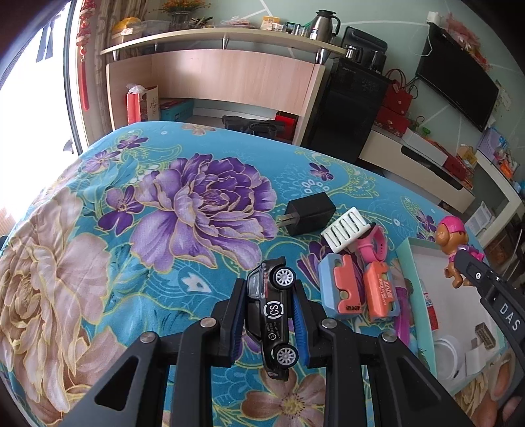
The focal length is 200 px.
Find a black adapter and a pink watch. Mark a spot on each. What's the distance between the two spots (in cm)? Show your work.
Black adapter: pixel (308, 214), depth ~ 21.2 cm
Pink watch: pixel (372, 246), depth ~ 20.7 cm
Difference in the image plane ~ 8.4 cm
Depth difference = 21.2 - 20.7 = 0.5 cm
Straight-line distance = sqrt(difference in the image plane**2 + depth difference**2) = sqrt(8.4**2 + 0.5**2) = 8.4 cm
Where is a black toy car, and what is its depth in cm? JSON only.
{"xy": [270, 283], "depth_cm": 10.3}
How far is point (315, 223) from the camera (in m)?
0.227
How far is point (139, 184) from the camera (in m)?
0.230
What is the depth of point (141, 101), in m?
0.853
